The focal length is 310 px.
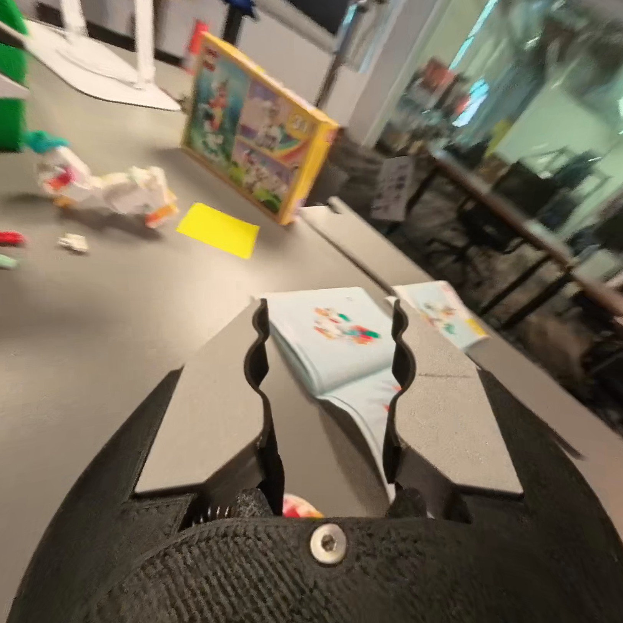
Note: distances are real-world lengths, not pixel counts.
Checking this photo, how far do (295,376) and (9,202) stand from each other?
0.898 feet

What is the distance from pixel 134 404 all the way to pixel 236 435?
16.3cm

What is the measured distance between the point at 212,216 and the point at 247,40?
3717mm

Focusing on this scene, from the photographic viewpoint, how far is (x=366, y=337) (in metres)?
0.345

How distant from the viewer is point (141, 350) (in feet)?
0.755

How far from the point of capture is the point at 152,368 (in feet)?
0.735

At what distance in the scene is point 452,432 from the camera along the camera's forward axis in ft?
0.227

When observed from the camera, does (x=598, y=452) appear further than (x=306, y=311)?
Yes

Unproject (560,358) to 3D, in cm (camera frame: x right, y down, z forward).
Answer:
(223.6, 42.4, 261.0)

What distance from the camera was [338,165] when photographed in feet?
11.985

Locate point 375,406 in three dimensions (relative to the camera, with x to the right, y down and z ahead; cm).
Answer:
(5.5, 8.1, 25.4)

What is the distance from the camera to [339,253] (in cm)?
48.3

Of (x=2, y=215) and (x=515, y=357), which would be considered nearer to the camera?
(x=2, y=215)

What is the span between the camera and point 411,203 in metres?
2.530

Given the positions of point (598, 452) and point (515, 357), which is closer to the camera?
point (598, 452)

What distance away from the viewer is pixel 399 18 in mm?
4312

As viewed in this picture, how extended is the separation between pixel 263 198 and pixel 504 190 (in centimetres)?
300.6

